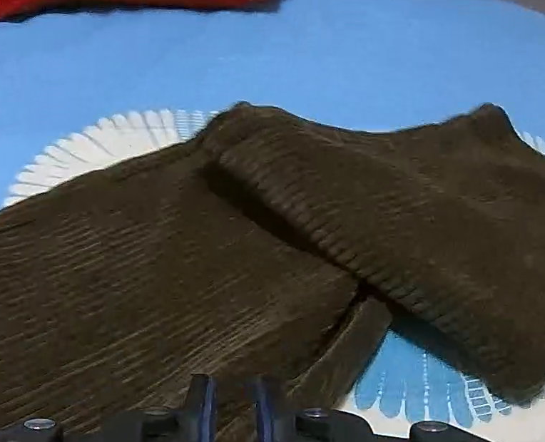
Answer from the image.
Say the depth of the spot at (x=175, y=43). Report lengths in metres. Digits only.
0.581
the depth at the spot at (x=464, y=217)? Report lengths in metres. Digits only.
0.329
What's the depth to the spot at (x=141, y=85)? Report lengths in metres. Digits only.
0.494
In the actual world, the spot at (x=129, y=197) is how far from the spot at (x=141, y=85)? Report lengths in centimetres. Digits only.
18.2
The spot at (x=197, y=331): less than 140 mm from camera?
nope
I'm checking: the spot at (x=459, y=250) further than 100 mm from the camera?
yep
